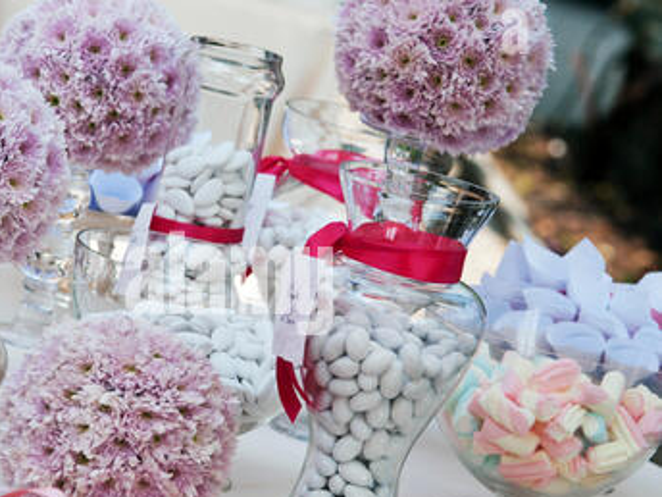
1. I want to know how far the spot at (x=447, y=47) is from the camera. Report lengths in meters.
roughly 1.4 m
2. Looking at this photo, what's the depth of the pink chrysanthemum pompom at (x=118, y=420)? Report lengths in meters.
roughly 1.1 m
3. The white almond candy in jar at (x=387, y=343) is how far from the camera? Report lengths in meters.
roughly 1.2 m
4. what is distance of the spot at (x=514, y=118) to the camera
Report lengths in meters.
roughly 1.5 m
